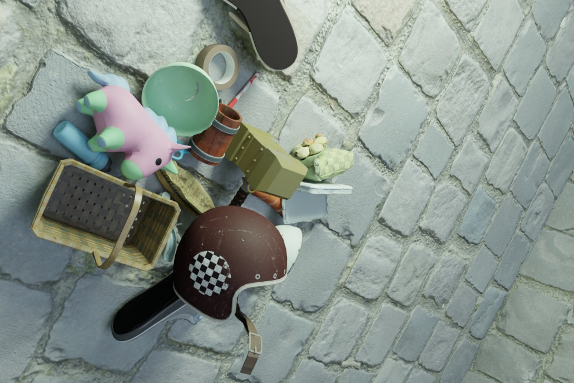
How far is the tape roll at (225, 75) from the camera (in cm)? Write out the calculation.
Opposite edges: (203, 47), (234, 82)
Real span ≈ 9.9 cm
Span in the image = √((234 - 203)² + (82 - 47)²) = 47 px
Focal length ≈ 510 px
Depth = focal length · real span / span in the image = 510 · 9.9 / 47 = 107.4 cm
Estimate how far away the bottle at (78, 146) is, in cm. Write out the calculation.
Opposite edges: (56, 125), (109, 171)
Real span ≈ 13.1 cm
Span in the image = √((109 - 56)² + (171 - 125)²) = 70 px
Depth = focal length · real span / span in the image = 510 · 13.1 / 70 = 95.4 cm
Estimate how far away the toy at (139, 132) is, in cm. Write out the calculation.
Opposite edges: (92, 91), (176, 173)
Real span ≈ 21.9 cm
Span in the image = √((176 - 92)² + (173 - 91)²) = 117 px
Depth = focal length · real span / span in the image = 510 · 21.9 / 117 = 95.5 cm
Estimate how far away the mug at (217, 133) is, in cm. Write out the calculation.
Opposite edges: (236, 110), (198, 160)
Real span ≈ 13.2 cm
Span in the image = √((236 - 198)² + (160 - 110)²) = 63 px
Depth = focal length · real span / span in the image = 510 · 13.2 / 63 = 106.9 cm
